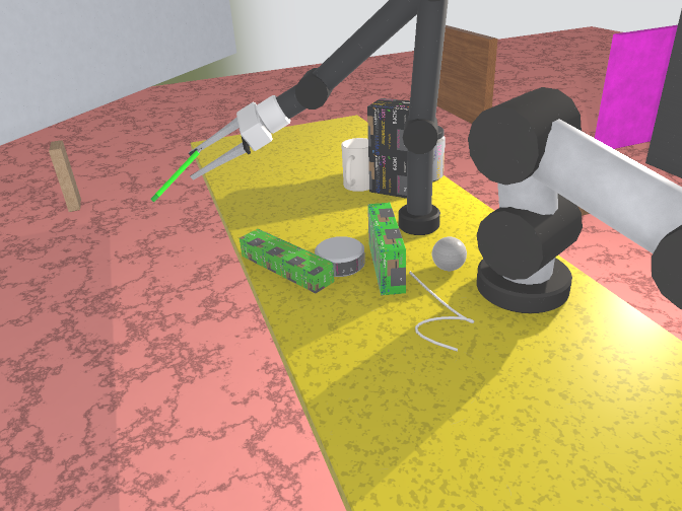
From where the camera stands, is point (0, 357) or the can near (342, 254) closer?
The can near (342, 254), it seems.
Does the ball near (449, 253) lie beyond 440 mm of the camera? Return a boolean.
true
Taking depth into account, what's the distance between the ball near (449, 253) and the box near (387, 248)? Use millimeters.
roughly 118 mm
Pick the nearer of point (523, 413) and the box near (387, 248).
Point (523, 413) is closer to the camera.
When you look at this picture and think about how far things are from the camera, which would you say is nearer, point (553, 378) or point (478, 181)?
It's point (553, 378).
Less than 500 mm from the camera: is that where point (471, 239) is? Return a boolean.
false
